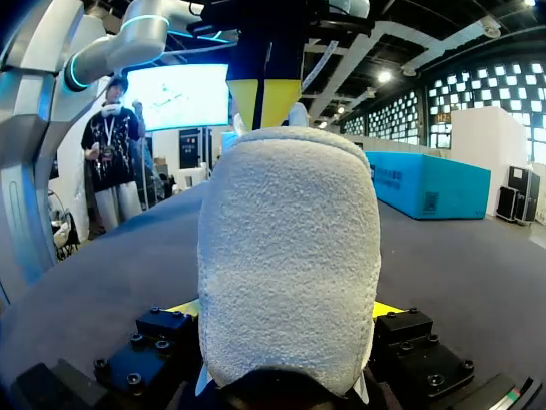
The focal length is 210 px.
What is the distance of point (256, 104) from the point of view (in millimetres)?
107

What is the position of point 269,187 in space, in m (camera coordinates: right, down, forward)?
(-0.001, -0.005, 0.063)

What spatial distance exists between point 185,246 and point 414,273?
0.298 metres

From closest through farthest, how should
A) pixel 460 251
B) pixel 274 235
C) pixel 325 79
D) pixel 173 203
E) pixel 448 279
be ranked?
pixel 274 235 → pixel 448 279 → pixel 460 251 → pixel 173 203 → pixel 325 79

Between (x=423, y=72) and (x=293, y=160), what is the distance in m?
7.814

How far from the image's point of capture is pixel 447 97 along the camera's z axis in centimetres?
386.1

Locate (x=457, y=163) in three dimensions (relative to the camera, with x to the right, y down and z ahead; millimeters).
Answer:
(419, -106, 340)

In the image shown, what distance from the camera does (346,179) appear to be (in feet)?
0.208

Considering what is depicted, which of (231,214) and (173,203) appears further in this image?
(173,203)

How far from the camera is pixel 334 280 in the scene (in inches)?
2.21

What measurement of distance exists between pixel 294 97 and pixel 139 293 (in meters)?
0.212

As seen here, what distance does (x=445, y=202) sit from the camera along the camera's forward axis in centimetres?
36.3

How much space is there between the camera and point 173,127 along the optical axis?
5.477 ft

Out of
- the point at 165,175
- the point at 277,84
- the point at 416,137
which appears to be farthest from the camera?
the point at 416,137

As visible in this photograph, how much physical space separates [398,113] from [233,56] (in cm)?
802.3

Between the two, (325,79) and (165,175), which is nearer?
(165,175)

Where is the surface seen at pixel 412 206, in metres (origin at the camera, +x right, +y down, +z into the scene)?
(0.302, -0.003, 0.388)

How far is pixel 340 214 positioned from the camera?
0.201 ft

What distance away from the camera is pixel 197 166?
4527mm

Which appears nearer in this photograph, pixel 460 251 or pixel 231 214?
pixel 231 214

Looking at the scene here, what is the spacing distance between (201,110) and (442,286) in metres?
1.994

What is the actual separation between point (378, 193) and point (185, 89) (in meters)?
1.851

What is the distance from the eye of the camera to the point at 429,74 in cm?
427.2
